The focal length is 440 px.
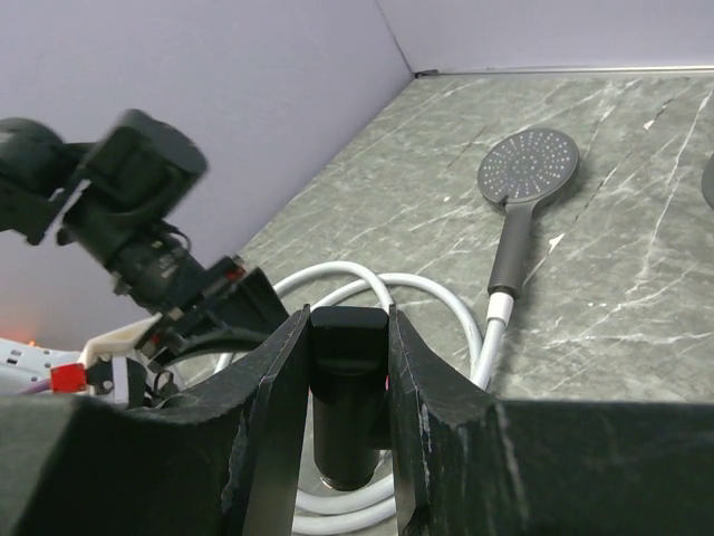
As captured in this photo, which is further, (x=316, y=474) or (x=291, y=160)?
(x=291, y=160)

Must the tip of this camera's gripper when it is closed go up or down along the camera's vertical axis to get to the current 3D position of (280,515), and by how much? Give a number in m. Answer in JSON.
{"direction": "down", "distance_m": 0.033}

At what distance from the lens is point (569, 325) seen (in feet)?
1.327

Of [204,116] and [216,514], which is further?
[204,116]

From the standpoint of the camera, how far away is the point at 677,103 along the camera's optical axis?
0.515 meters

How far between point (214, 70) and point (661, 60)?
66.0 centimetres

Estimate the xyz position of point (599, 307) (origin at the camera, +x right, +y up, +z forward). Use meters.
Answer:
(0.216, -0.038, 0.402)

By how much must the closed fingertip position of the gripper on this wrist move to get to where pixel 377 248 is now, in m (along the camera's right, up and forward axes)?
(0.022, 0.043, 0.465)

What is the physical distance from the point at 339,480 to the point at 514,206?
1.372ft

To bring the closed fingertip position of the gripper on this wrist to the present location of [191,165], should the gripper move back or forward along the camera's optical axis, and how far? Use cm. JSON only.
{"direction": "forward", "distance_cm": 16.5}

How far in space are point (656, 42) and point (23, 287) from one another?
0.963 meters

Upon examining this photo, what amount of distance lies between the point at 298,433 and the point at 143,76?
72.6 centimetres

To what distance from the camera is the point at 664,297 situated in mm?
378

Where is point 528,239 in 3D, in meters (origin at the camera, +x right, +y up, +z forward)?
(0.174, 0.028, 0.468)

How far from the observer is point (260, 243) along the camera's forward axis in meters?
0.785

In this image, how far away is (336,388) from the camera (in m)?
0.134

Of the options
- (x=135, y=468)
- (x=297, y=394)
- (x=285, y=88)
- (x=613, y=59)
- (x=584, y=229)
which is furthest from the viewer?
(x=285, y=88)

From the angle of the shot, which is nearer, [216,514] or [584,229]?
[216,514]

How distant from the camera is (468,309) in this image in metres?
0.473

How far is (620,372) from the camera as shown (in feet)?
1.172

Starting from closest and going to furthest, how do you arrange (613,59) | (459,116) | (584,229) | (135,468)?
(135,468) < (584,229) < (613,59) < (459,116)

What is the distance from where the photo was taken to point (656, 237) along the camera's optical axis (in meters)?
0.418

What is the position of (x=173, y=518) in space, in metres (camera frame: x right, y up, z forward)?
(-0.021, -0.028, 0.049)

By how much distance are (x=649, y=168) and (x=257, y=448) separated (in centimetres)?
53.8

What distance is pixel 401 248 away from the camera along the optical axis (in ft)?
1.939

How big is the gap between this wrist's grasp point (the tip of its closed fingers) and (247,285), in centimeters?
24.1

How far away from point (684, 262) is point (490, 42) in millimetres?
531
